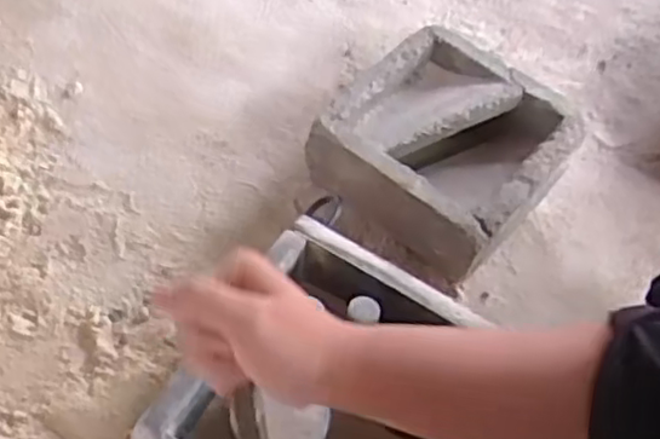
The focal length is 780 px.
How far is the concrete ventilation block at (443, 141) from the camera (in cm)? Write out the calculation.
Endpoints: (353, 79), (531, 211)
Real size ≈ 22.4 cm
Size in the image = √((531 − 353)² + (211 − 79)²) = 222 px
Depth = focal length × real size / size in the image = 780 × 22.4 / 222 = 78.7 cm
